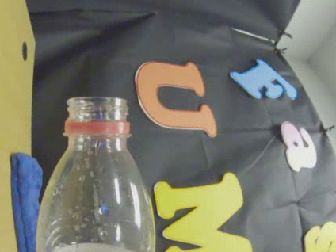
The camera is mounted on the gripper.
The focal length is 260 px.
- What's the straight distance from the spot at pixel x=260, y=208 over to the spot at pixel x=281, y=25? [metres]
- I'd say 1.354 m.
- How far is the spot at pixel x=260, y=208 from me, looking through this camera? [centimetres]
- The spot at pixel x=260, y=208 sits about 80.5 cm away.
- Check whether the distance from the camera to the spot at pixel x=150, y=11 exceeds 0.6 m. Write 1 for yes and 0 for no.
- 1
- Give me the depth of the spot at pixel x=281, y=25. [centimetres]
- About 147.3 cm from the camera.
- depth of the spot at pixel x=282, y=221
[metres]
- Its depth is about 0.812 m.
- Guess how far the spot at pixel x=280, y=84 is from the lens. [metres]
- 1.277 m from the camera.
